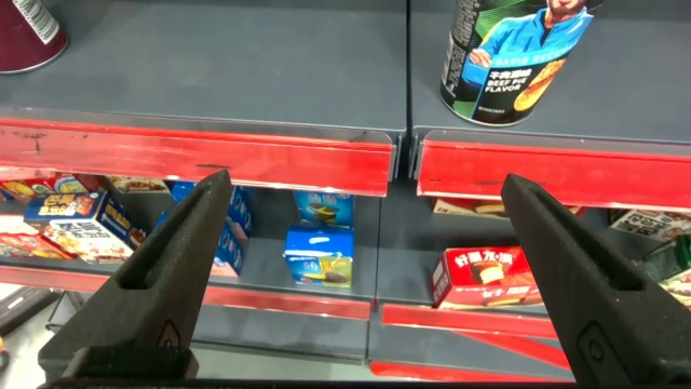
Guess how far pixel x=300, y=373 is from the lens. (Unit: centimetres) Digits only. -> 88.9
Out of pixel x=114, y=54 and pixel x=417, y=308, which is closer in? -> pixel x=114, y=54
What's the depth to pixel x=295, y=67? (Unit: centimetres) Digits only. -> 28.3
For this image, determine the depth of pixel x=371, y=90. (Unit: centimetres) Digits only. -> 27.1
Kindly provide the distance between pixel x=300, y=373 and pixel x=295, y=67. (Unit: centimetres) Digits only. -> 82.5
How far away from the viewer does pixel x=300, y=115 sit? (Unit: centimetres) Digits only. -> 25.7
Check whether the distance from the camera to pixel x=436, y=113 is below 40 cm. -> yes
